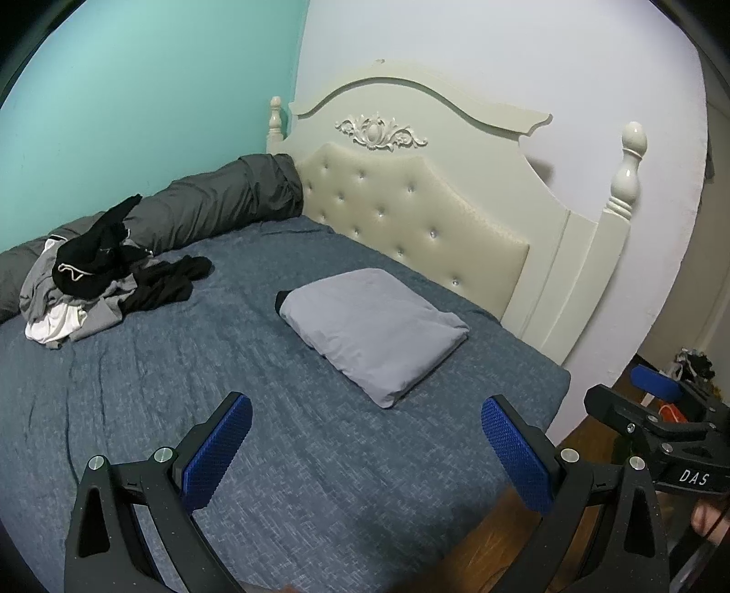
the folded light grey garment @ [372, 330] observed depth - 510 mm
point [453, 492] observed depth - 324 mm
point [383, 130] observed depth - 679 mm
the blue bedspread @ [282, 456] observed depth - 353 mm
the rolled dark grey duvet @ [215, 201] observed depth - 832 mm
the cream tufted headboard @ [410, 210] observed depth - 726 mm
